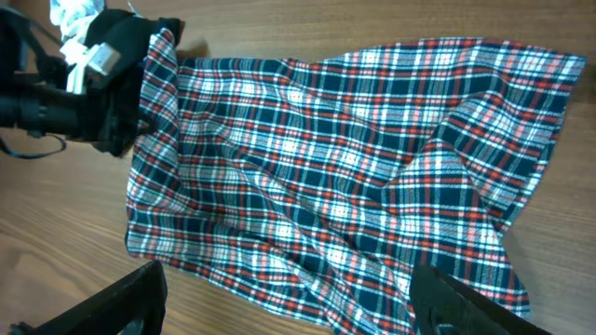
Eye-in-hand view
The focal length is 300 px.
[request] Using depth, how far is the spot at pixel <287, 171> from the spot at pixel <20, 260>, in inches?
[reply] 24.1 in
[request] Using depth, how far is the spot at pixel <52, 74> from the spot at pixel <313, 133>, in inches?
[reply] 20.5 in
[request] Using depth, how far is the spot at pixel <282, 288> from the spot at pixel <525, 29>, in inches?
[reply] 16.8 in
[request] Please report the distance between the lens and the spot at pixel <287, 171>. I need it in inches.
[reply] 16.5 in
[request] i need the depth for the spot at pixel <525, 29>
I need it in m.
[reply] 0.347 m
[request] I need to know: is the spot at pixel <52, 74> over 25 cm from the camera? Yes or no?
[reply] yes
